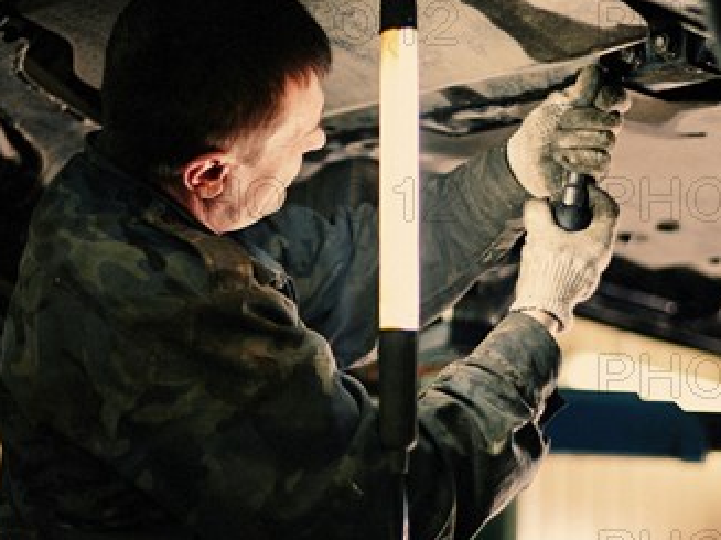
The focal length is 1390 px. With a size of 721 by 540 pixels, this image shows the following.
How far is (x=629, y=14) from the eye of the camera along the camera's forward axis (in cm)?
172

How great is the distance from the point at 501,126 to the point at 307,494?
83 centimetres

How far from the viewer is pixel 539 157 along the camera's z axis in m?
1.89

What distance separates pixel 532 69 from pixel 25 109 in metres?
0.77

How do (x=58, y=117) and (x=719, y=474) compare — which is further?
(x=719, y=474)

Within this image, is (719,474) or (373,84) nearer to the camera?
(373,84)

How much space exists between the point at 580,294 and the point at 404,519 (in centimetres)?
49

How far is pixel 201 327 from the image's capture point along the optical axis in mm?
1526

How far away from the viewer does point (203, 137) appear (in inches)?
65.6

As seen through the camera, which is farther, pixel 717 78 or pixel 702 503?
pixel 702 503

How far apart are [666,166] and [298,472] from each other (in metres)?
1.04

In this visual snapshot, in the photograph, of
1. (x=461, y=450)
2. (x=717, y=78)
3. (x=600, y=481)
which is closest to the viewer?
(x=461, y=450)

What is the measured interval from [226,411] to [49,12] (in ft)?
2.29

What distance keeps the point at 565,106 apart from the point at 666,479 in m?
4.03

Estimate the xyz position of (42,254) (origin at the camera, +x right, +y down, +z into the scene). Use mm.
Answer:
(-373, -18, 1639)

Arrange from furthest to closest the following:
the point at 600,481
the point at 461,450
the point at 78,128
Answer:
1. the point at 600,481
2. the point at 78,128
3. the point at 461,450

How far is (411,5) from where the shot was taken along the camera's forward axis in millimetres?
1508

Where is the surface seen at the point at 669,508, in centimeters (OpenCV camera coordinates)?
(125, 96, 562)

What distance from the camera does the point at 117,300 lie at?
5.08 feet

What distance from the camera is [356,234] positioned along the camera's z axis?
2123mm

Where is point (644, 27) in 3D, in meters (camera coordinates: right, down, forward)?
(0.36, -0.30, 1.73)

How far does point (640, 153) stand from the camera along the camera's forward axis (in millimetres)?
2202

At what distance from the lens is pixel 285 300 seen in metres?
1.61
